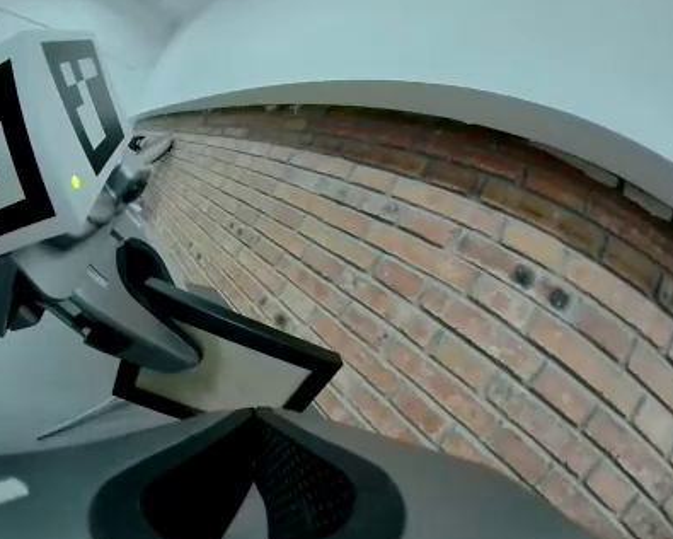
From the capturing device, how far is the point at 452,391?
433 mm

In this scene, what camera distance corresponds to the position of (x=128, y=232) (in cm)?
11.9

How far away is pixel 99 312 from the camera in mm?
81

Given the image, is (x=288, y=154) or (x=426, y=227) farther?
(x=288, y=154)

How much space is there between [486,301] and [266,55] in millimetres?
1016

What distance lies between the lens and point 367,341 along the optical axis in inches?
20.81

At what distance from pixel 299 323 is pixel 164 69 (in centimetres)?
304.5

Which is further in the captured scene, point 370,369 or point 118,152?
point 370,369

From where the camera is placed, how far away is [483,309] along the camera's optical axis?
447 millimetres

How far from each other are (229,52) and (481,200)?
1.317 meters

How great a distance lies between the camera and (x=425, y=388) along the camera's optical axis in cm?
45.5

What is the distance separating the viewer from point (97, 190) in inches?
2.47

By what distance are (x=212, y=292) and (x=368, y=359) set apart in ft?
1.752

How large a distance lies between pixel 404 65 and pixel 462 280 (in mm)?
432

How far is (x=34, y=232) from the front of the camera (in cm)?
4.3

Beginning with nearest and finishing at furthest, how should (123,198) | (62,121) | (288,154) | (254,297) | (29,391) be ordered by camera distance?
(62,121)
(123,198)
(29,391)
(254,297)
(288,154)

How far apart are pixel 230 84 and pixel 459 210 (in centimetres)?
96.2

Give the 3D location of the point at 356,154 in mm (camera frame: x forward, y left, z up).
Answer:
(652, -61, 292)

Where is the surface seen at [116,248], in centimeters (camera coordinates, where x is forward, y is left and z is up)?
(10.4, 11.4, 1.3)

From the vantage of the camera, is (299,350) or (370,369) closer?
(299,350)

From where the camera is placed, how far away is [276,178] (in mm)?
783

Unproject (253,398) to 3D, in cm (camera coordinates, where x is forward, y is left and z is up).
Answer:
(18.1, 6.1, -10.2)

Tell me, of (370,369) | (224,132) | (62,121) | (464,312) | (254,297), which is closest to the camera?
(62,121)
